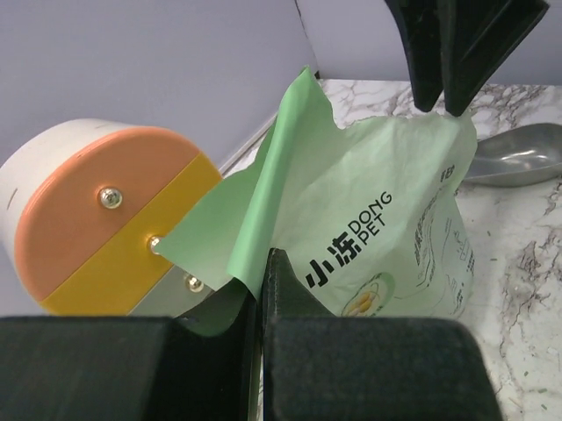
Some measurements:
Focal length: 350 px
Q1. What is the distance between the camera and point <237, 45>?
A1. 659 mm

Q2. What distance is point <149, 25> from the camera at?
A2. 535 mm

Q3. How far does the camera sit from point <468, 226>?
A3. 407 mm

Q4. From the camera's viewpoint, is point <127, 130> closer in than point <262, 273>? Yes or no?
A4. No

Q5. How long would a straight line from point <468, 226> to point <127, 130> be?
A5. 392 mm

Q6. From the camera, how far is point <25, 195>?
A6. 306 mm

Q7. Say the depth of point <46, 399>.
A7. 29 mm

